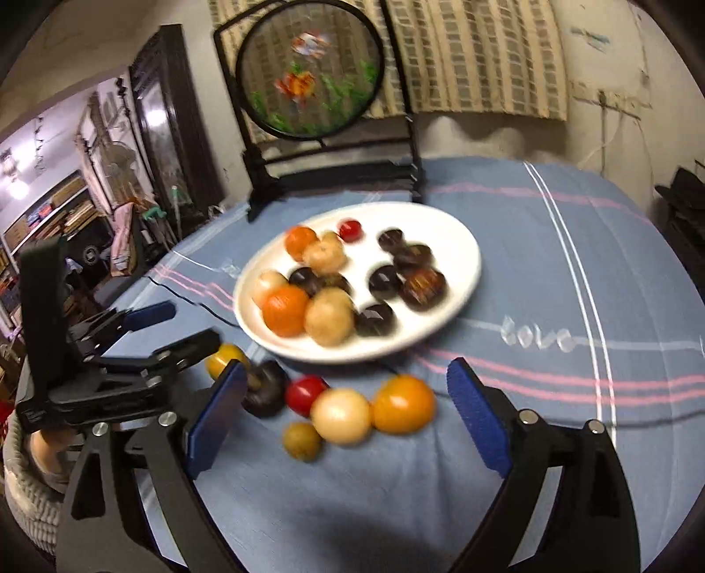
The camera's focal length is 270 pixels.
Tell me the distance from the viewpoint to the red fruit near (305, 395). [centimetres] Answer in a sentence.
I'd estimate 17.5 cm.

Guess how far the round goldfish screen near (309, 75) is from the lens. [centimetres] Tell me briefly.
Maybe 36.9 cm.

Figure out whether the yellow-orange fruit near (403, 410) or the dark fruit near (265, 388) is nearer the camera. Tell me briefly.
Going with the yellow-orange fruit.

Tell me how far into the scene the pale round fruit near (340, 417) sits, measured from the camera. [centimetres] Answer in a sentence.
I'd say 14.9 cm.

